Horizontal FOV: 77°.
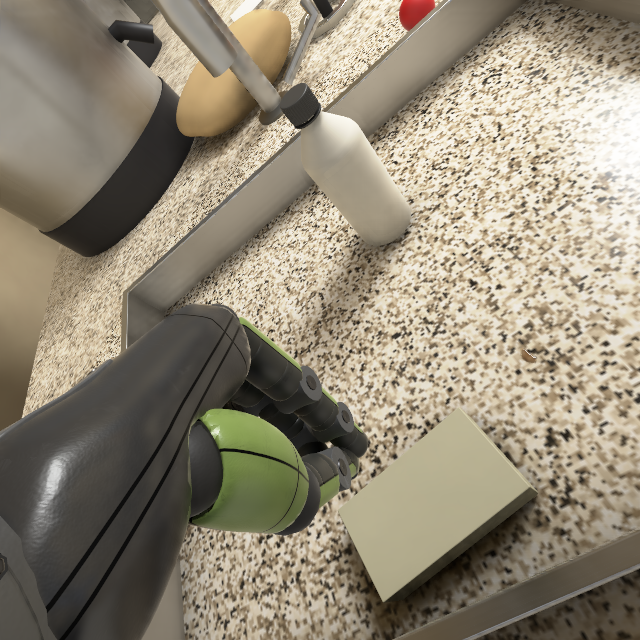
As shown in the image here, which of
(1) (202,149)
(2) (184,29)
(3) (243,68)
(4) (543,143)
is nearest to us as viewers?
(2) (184,29)

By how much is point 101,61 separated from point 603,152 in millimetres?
781

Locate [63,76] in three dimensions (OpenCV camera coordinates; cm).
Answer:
(-41.6, -39.5, 65.4)

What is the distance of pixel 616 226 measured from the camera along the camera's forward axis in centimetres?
28.4

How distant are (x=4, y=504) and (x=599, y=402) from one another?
0.28 m

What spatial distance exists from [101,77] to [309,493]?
831 millimetres

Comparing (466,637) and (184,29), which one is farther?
(184,29)

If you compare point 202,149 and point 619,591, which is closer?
point 619,591

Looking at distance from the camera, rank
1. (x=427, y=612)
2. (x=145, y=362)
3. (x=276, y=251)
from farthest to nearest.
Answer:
(x=276, y=251) → (x=427, y=612) → (x=145, y=362)

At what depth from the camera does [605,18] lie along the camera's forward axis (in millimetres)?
371

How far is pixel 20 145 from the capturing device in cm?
66.2

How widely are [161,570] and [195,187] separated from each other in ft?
2.44

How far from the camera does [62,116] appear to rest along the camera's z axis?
66.8 cm

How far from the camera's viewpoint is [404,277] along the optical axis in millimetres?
371

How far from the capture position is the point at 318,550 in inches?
11.93

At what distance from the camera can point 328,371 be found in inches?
14.67

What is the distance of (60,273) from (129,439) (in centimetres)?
106.3

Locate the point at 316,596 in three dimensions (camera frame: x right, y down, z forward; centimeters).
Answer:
(-0.3, 19.8, 28.9)

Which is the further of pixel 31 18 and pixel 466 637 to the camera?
pixel 31 18

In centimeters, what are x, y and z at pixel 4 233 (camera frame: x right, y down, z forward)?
(-119.1, -32.7, 152.4)

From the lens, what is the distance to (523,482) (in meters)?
0.22

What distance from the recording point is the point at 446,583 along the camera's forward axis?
24.8 centimetres

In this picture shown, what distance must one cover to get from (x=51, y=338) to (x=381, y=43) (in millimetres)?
793
